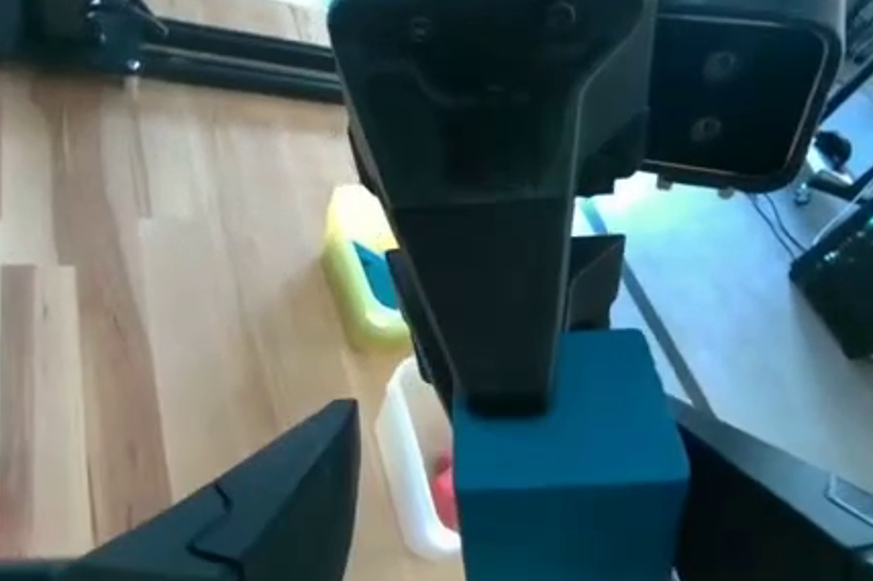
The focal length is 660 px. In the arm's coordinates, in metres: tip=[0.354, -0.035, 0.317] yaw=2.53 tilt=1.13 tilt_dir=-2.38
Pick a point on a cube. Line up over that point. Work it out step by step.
Cube: at (563, 476)
Spot straight below the gripper: (507, 422)
Offset right in the image ≈ 0.001 m
Offset up in the image ≈ -0.017 m
Image right, in the arm's axes = (cos(yaw), sin(yaw)) = (cos(2.53), sin(2.53)) = (-0.819, 0.574)
Image up, in the arm's axes = (-sin(yaw), cos(yaw)) = (-0.574, -0.819)
Move = offset right · image right + offset up · image up = 0.001 · (-0.819, 0.574) + (-0.017) · (-0.574, -0.819) = (0.009, 0.014) m
Goal = tip + move = (0.354, -0.035) + (0.009, 0.014) = (0.363, -0.021) m
Length of the move = √(0.009² + 0.014²) = 0.017 m
Lined up to begin with (within 0.02 m)? 0.017 < 0.02, so yes
